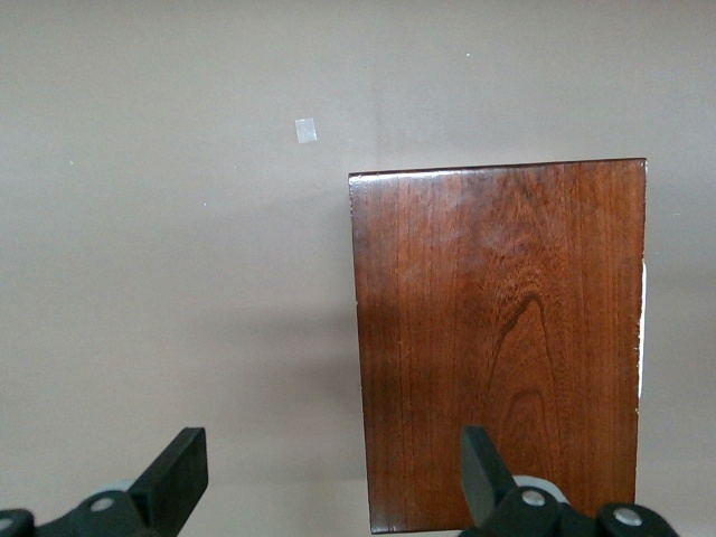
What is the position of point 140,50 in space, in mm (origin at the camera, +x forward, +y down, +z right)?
(550, -285, -283)

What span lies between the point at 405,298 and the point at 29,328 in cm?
55.4

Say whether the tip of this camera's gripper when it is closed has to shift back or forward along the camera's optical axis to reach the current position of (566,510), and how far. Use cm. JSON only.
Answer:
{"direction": "back", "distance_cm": 6.1}

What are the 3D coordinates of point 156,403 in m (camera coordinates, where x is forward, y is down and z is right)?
(0.619, 0.187, -0.295)

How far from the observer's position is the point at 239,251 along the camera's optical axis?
0.587 meters

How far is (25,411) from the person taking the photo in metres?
0.621

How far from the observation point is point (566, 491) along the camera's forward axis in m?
0.409

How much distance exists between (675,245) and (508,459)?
40.5 cm

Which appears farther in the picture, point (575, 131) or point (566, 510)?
point (575, 131)

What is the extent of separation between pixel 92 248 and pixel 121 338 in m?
0.130

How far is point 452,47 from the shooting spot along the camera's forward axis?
54.9 centimetres

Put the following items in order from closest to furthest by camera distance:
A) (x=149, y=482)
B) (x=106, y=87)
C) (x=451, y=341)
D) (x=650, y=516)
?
1. (x=650, y=516)
2. (x=149, y=482)
3. (x=451, y=341)
4. (x=106, y=87)

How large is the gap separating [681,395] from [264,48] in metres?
0.751

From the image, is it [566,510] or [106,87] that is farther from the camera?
[106,87]

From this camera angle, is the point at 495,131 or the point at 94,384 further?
the point at 94,384

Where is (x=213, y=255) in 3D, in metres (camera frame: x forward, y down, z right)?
(0.588, -0.024, -0.201)

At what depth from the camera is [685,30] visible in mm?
545

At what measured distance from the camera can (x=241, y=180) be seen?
0.573 metres

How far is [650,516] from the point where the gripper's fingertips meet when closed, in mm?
102

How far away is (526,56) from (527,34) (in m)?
0.027

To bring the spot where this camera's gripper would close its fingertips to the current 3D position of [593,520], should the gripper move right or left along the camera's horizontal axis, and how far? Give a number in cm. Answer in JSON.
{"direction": "right", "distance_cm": 6.5}

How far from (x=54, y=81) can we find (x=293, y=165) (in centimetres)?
32.6

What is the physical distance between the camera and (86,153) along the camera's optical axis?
568 millimetres

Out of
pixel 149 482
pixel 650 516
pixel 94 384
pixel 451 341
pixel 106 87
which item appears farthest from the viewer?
pixel 94 384

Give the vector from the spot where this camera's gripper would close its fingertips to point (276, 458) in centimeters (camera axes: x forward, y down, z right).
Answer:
(46.7, 20.8, -11.3)

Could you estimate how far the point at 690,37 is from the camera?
0.546m

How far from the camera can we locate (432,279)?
14.94 inches
